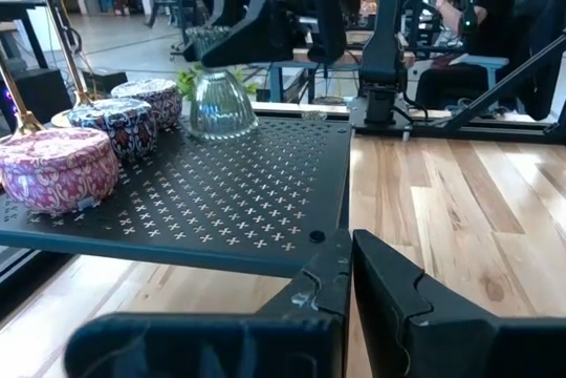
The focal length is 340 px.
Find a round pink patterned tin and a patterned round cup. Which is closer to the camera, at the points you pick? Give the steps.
Round pink patterned tin: pixel (57, 164), depth ≈ 20.0 cm
Patterned round cup: pixel (156, 90), depth ≈ 32.4 cm
Compare the depths: 20.0 < 32.4
Answer: round pink patterned tin
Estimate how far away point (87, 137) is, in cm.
22.7
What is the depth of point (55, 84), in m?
2.660
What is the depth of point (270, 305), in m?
0.062
